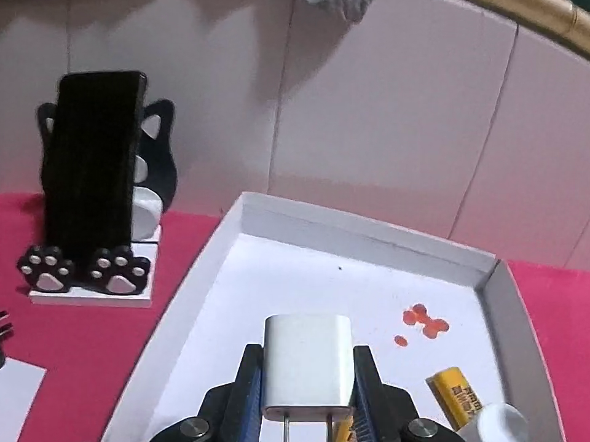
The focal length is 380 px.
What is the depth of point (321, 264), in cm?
32.6
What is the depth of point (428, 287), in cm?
32.9
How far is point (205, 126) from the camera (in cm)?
30.0
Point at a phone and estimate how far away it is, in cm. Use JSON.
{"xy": [93, 139], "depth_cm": 23.1}
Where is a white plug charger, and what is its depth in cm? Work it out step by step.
Pixel: (308, 382)
Edges: (262, 388), (352, 391)
Size in the image = sqrt((352 - 262)^2 + (391 - 388)^2) = 90 px
Real size ≈ 2.5 cm
Distance from the camera = focal length * real size / size in the image = 380 * 2.5 / 90 = 10.6 cm
